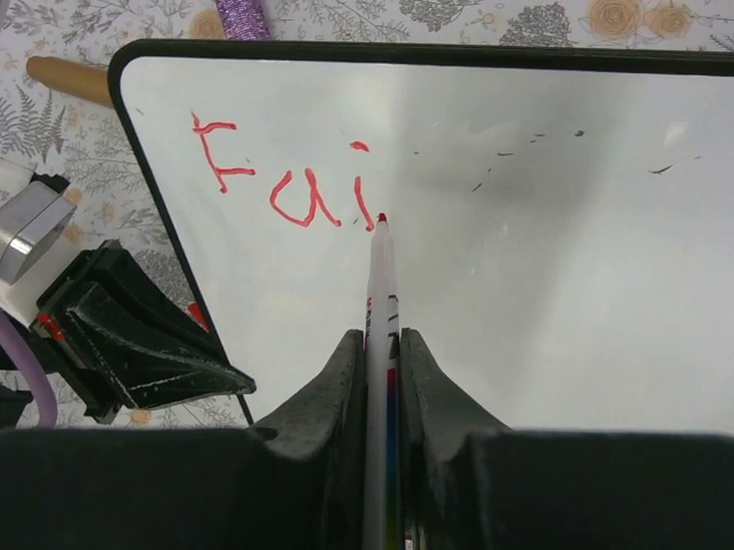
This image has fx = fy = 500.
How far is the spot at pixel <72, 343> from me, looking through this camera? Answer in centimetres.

29.1 centimetres

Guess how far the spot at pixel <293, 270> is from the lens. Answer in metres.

0.258 metres

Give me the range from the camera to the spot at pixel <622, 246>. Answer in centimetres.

19.2 centimetres

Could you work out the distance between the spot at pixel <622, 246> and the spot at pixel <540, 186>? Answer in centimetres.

4.2 centimetres

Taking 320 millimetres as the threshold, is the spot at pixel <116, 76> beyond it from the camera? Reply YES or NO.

NO

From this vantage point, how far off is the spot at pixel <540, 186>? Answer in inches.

7.3 inches

